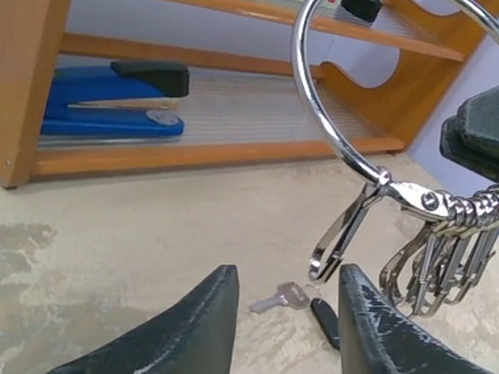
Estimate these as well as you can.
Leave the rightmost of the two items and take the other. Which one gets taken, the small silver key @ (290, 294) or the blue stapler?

the blue stapler

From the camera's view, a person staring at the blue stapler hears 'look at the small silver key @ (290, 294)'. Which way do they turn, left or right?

right

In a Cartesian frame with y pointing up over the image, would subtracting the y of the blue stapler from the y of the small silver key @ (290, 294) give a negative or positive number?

negative

